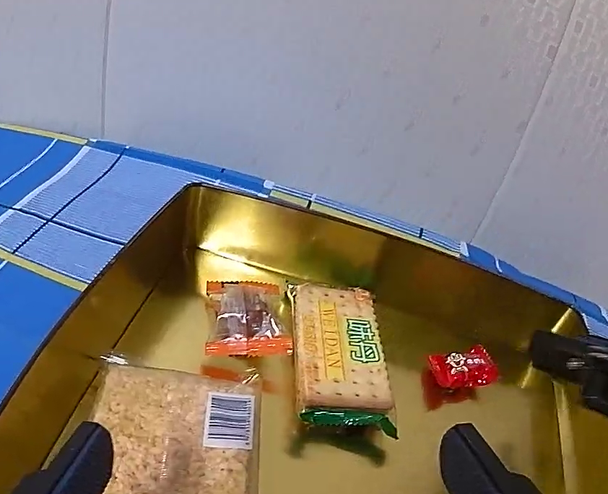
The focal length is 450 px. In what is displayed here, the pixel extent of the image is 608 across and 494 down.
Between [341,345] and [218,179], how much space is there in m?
0.197

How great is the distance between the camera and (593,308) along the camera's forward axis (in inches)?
14.24

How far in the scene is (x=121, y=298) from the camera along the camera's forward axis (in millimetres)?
211

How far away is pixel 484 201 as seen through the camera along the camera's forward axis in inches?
15.28

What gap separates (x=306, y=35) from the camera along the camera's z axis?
1.114 ft

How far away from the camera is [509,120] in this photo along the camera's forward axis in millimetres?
343

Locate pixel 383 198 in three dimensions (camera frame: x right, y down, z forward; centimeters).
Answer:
(7.3, -4.6, 40.6)

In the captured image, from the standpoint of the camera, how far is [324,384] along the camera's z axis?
20.5 cm

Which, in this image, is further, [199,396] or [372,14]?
[372,14]

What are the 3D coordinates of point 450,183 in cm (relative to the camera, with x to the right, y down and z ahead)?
(13.3, -5.9, 38.7)

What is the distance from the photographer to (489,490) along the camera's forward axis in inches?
3.00

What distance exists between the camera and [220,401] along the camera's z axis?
0.177 m

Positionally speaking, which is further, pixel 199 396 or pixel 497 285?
pixel 497 285

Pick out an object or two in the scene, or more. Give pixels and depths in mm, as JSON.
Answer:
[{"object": "cracker pack", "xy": [341, 355], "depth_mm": 222}, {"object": "red candy", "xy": [461, 366], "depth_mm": 238}, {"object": "rice cake pack", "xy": [170, 469], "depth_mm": 149}, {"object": "orange-edged snack packet", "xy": [247, 320], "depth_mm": 222}]

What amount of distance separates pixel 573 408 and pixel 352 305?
15.8 centimetres

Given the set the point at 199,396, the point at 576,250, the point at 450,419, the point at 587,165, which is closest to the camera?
the point at 199,396

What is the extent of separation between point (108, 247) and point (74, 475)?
22.4 cm

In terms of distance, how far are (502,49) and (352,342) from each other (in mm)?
268
